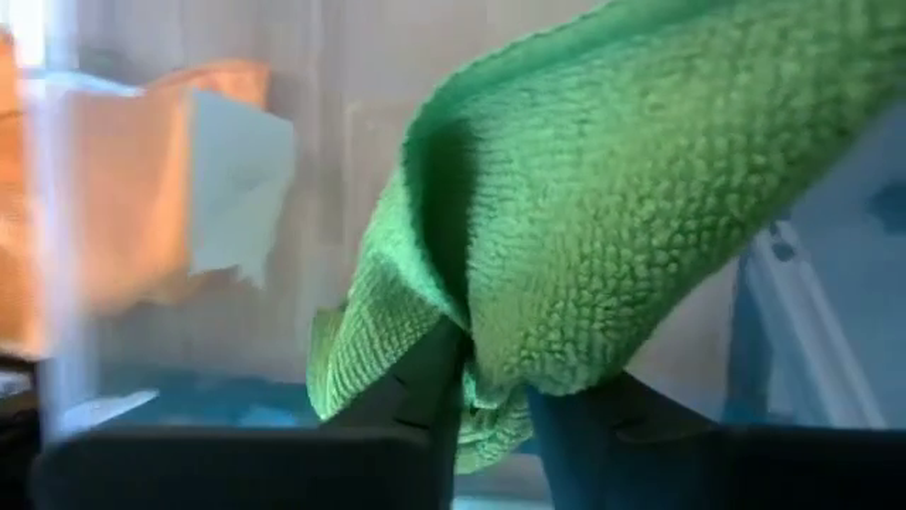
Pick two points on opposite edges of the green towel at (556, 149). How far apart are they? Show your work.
Actual size ≈ 5.2 cm
Edge pixels: (473, 63), (690, 288)
Size in the image = sqrt((690 - 473)^2 + (288 - 63)^2) = 313 px
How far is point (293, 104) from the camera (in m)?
0.253
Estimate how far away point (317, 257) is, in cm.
26.1
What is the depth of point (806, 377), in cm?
24.1
